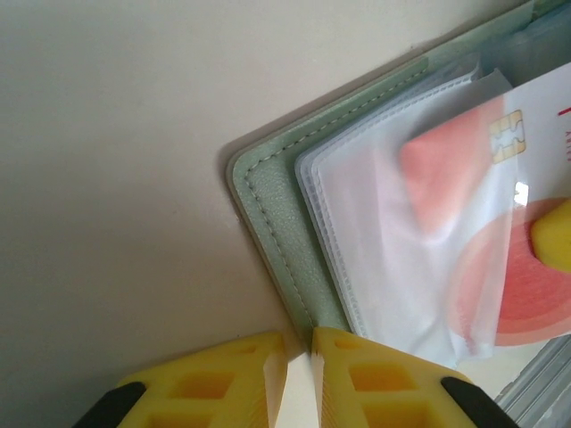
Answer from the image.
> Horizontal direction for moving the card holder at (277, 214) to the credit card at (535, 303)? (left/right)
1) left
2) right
2
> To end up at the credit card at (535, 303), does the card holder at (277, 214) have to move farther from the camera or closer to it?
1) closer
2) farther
2
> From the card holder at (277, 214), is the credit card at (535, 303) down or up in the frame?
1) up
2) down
2
